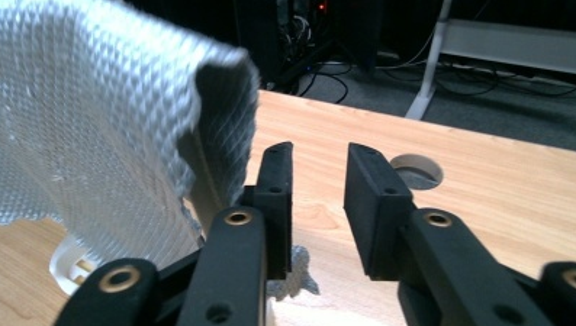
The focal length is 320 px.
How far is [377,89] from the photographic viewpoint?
1638mm

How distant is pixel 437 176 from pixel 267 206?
0.257m

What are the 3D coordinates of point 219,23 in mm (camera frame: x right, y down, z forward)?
(-320, -656, 1477)

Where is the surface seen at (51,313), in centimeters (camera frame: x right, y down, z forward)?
(-16.3, 10.4, 22.0)

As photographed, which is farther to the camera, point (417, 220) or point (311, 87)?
point (311, 87)

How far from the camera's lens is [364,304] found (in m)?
0.207

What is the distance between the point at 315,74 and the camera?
1809 mm

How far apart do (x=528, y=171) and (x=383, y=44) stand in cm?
174.2

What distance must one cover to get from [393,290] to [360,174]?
15.7 centimetres

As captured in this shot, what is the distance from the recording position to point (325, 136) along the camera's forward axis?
34.6 centimetres

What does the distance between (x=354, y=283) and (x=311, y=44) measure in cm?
171.6

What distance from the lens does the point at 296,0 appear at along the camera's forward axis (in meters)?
1.625

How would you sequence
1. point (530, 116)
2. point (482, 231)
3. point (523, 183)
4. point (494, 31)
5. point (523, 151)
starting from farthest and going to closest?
point (530, 116)
point (494, 31)
point (523, 151)
point (523, 183)
point (482, 231)

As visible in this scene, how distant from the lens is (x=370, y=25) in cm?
137.4

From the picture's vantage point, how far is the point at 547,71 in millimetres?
1515

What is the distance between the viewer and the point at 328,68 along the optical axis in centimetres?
185.1

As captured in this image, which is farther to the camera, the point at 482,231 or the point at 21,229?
the point at 21,229
